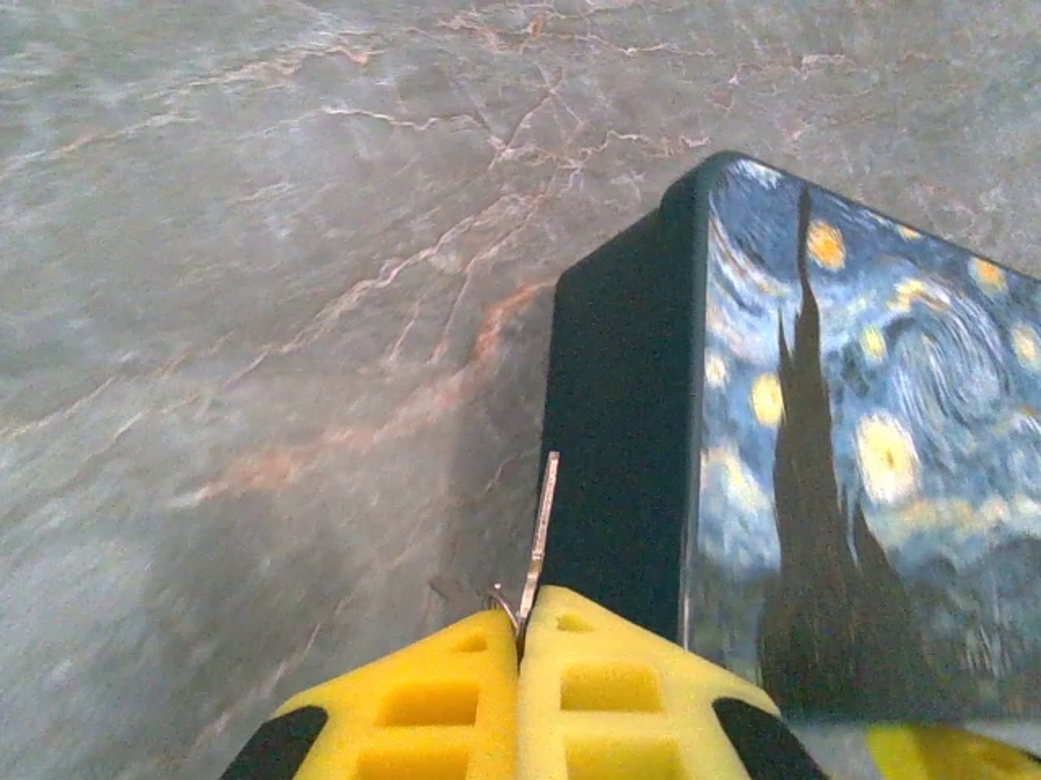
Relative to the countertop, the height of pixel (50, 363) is 0.000 metres.
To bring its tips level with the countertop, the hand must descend 0.089 metres.
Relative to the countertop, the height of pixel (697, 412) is 0.074 metres.
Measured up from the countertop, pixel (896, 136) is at 0.000 metres.
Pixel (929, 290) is 0.076 metres above the countertop.
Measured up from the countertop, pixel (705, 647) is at 0.075 metres.
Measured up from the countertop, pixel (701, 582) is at 0.075 metres.
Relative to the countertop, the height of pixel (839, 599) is 0.075 metres.
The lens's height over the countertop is 0.178 metres.
